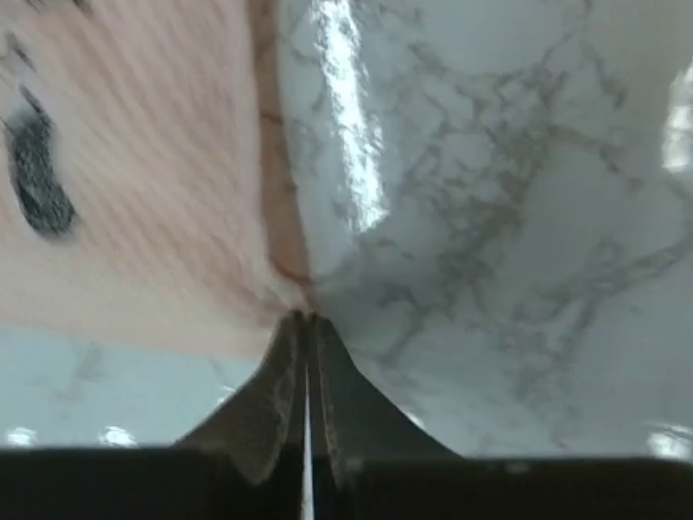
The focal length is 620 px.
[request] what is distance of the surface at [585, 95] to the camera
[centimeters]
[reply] around 11.0 cm
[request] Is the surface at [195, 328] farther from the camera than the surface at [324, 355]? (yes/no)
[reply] yes
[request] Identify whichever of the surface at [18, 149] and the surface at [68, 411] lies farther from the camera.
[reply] the surface at [68, 411]
